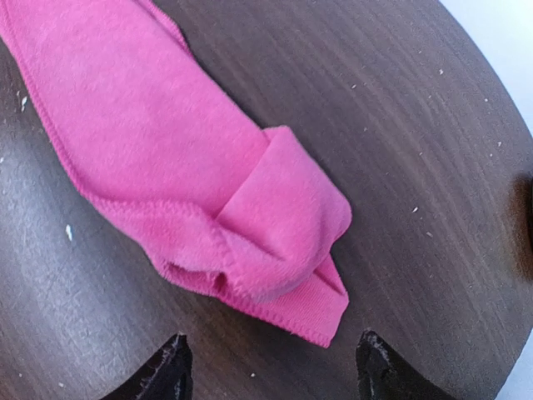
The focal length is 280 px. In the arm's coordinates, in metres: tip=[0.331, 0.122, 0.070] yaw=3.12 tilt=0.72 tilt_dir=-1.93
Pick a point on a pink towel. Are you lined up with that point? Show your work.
Pink towel: pixel (234, 212)
Spot straight below the gripper: (245, 322)
Offset right in the picture ≈ -0.011 m
Offset up in the picture ≈ 0.056 m
Picture right, in the arm's axes = (cos(yaw), sin(yaw)) = (cos(3.12), sin(3.12)) = (-1.000, 0.022)
Picture up, in the arm's axes = (-sin(yaw), cos(yaw)) = (-0.022, -1.000)
Move = offset right * picture right + offset up * picture up = -0.011 * (-1.000, 0.022) + 0.056 * (-0.022, -1.000) = (0.010, -0.056) m
Goal = tip + move = (0.331, 0.122) + (0.010, -0.056) = (0.341, 0.066) m
Distance to move = sqrt(0.010^2 + (-0.056)^2) = 0.057 m
Lined up (within 0.02 m)? 0.057 >= 0.02, so no
